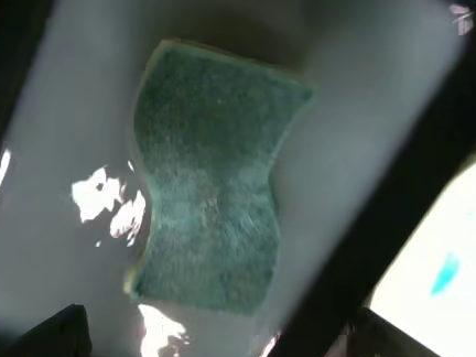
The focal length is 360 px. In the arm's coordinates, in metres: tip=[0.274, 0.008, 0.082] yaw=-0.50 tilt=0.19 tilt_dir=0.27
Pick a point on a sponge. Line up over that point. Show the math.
Sponge: pixel (219, 103)
Where the gripper would land: (194, 223)
Offset right in the image: about 0.011 m
Offset up in the image: about 0.053 m
Image right, in the arm's axes = (cos(yaw), sin(yaw)) = (cos(-0.50), sin(-0.50)) = (0.878, -0.479)
Image up, in the arm's axes = (-sin(yaw), cos(yaw)) = (0.479, 0.878)
Move = offset right * image right + offset up * image up = 0.011 * (0.878, -0.479) + 0.053 * (0.479, 0.878) = (0.035, 0.041) m
Goal = tip + move = (0.274, 0.008) + (0.035, 0.041) = (0.309, 0.049) m
Distance to move = sqrt(0.035^2 + 0.041^2) = 0.054 m
Lined up before the move (within 0.02 m)? 0.054 >= 0.02, so no
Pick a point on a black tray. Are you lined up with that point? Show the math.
Black tray: pixel (418, 77)
Where the gripper would land: (194, 223)
Offset right in the image: about 0.112 m
Offset up in the image: about 0.064 m
Image right, in the arm's axes = (cos(yaw), sin(yaw)) = (cos(-0.50), sin(-0.50)) = (0.878, -0.479)
Image up, in the arm's axes = (-sin(yaw), cos(yaw)) = (0.479, 0.878)
Move = offset right * image right + offset up * image up = 0.112 * (0.878, -0.479) + 0.064 * (0.479, 0.878) = (0.129, 0.003) m
Goal = tip + move = (0.274, 0.008) + (0.129, 0.003) = (0.403, 0.011) m
Distance to move = sqrt(0.129^2 + 0.003^2) = 0.129 m
Lined up (within 0.02 m)? 0.129 >= 0.02, so no
